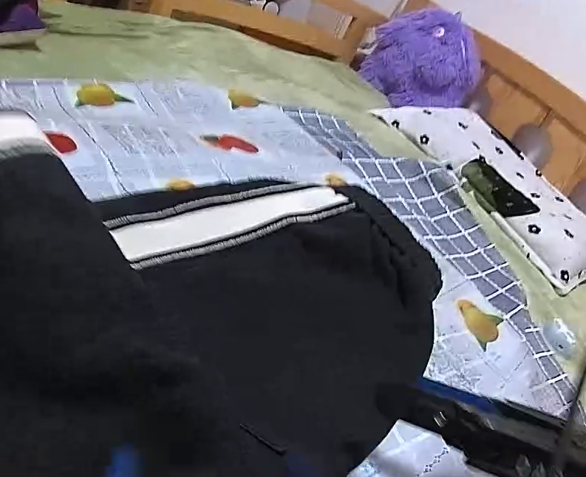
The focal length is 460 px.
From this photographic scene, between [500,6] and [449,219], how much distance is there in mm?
1036

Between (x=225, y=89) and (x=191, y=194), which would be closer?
(x=191, y=194)

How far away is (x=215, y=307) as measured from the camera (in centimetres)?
30.7

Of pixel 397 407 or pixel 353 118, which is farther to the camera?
pixel 353 118

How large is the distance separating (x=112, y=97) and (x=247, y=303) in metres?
0.370

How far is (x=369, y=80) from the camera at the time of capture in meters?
1.426

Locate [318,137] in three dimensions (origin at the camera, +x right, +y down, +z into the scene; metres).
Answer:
(0.044, -0.161, 0.717)

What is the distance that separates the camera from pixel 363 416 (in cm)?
28.1

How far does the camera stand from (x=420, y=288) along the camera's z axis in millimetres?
388

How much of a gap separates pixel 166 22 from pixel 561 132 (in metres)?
1.085

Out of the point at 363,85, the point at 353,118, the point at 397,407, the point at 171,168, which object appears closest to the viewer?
the point at 397,407

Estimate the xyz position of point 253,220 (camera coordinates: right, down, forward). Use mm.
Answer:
(-33, -15, 386)

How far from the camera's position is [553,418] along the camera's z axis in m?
0.216

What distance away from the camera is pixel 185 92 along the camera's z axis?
644 mm

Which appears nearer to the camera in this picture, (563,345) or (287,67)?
(563,345)

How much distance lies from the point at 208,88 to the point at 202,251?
42.8 centimetres

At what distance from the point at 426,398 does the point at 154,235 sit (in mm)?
224

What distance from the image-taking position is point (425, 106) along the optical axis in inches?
51.24

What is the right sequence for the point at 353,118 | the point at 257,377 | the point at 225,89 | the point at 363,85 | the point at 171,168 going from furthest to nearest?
the point at 363,85, the point at 353,118, the point at 225,89, the point at 171,168, the point at 257,377

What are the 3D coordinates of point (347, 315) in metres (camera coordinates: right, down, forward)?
(0.044, 0.060, 0.357)

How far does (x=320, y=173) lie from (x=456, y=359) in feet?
1.000

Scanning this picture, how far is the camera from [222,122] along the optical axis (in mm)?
616

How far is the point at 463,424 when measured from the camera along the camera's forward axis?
0.173 m
